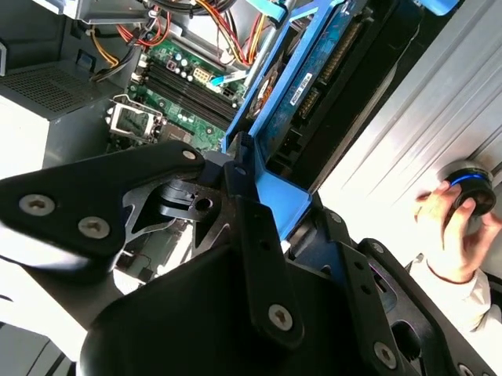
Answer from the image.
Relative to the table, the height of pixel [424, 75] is 0.000 meters.
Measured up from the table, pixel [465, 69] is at 0.000 meters.
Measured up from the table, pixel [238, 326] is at 0.380 meters.
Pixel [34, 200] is 0.372 meters above the table.
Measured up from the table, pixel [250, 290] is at 0.375 meters.
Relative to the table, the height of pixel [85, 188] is 0.362 meters.
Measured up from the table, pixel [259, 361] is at 0.386 meters.
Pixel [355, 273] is 0.352 meters above the table.
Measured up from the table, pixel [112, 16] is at 0.105 meters.
